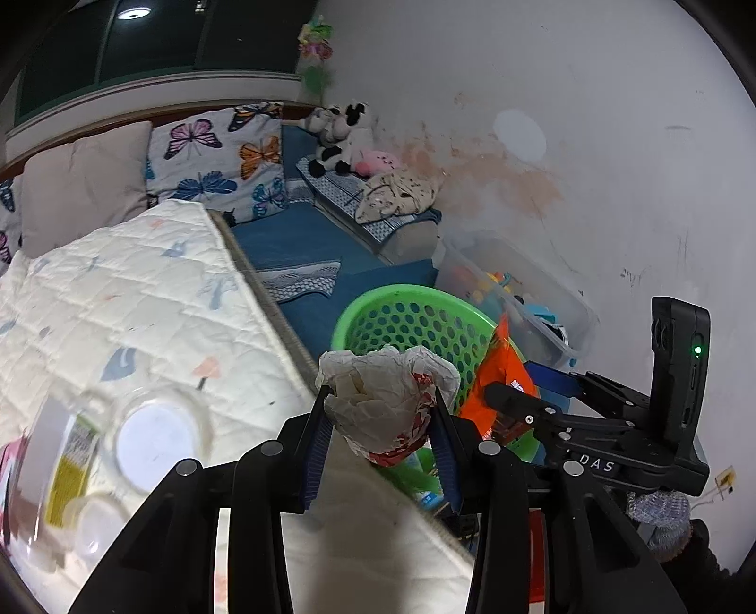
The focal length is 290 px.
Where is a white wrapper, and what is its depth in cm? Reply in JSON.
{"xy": [384, 397], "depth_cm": 10.3}
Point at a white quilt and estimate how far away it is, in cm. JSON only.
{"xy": [148, 299], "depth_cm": 25.6}
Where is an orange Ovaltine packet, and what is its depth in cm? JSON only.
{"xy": [502, 365], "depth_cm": 20.2}
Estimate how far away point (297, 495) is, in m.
0.061
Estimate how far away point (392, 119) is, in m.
1.015
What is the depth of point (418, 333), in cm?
43.1
